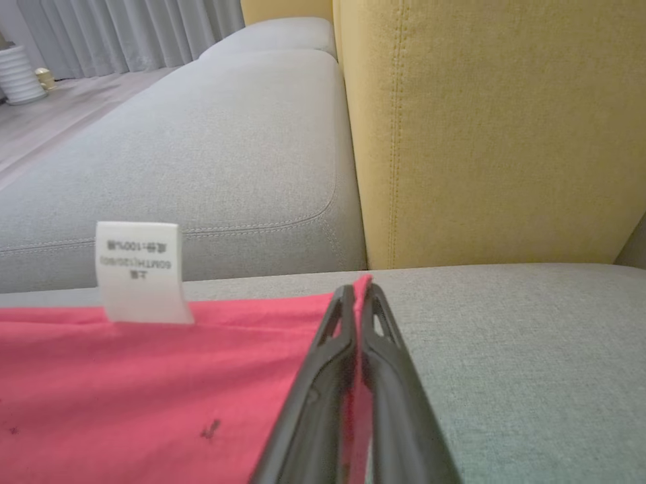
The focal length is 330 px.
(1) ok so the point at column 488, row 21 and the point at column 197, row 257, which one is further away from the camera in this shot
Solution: the point at column 197, row 257
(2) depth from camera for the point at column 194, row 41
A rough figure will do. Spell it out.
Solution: three hundred sixteen centimetres
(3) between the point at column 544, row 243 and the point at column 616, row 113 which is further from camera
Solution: the point at column 544, row 243
